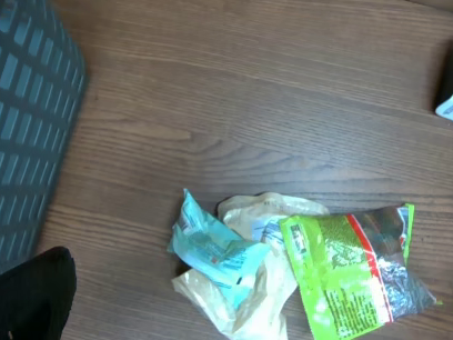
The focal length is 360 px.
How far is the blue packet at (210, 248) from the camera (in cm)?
38.7
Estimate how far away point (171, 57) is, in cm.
47.4
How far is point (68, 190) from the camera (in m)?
0.439
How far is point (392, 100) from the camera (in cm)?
48.7
